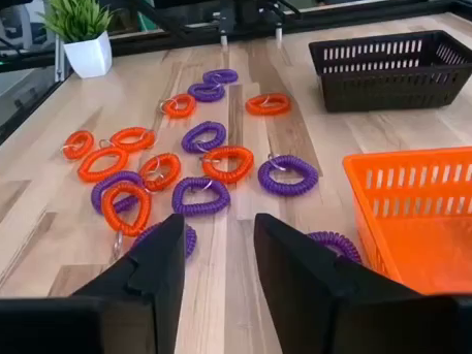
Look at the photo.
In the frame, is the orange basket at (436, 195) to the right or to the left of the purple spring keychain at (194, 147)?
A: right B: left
A
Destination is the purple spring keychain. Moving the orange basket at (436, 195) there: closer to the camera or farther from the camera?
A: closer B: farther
B
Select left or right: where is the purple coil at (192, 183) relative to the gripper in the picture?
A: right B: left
B
